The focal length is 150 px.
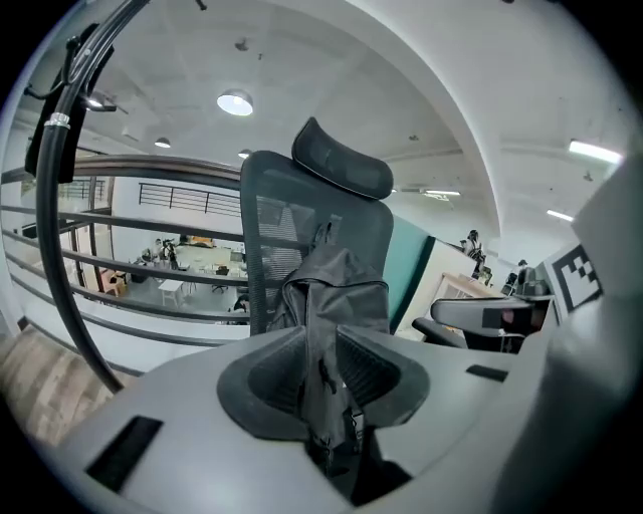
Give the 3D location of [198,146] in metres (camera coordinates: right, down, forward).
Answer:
(-3.256, -2.896, 2.889)

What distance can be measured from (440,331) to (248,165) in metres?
0.683

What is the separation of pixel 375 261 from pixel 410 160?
4453mm

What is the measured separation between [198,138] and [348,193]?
4.946 metres

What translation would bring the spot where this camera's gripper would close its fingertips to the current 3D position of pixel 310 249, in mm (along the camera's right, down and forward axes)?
(-30, -64, 252)

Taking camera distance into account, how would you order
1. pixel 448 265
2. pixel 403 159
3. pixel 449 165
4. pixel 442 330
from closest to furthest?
1. pixel 442 330
2. pixel 448 265
3. pixel 449 165
4. pixel 403 159

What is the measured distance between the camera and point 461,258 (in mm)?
1080

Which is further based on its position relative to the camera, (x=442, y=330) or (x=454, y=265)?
(x=454, y=265)

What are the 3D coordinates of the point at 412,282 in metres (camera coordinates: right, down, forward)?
(0.634, 0.199, 0.938)

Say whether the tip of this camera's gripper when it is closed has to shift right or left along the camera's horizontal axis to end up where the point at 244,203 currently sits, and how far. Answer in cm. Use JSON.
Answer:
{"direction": "left", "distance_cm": 15.4}

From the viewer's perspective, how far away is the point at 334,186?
1.324 ft

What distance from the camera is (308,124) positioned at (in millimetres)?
284

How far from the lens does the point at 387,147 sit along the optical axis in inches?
128.10

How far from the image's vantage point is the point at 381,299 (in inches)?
10.75

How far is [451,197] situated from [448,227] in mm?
1062

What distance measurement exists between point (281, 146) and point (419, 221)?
5.362 metres

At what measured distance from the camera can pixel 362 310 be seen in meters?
0.266

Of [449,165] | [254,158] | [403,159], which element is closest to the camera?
[254,158]

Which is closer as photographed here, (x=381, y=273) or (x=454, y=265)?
(x=381, y=273)

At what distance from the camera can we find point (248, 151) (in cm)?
357.7

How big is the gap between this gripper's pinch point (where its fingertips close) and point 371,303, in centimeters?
18.8

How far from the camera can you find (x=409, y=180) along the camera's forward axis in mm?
4442

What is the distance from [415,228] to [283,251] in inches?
30.62

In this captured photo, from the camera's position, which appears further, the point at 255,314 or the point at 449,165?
the point at 449,165

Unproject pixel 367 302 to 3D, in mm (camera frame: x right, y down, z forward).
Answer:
(89, 92, 270)

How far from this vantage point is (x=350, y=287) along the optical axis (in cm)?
27.0

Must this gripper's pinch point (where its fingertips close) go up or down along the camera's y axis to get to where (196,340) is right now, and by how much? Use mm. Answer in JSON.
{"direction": "down", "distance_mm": 363}
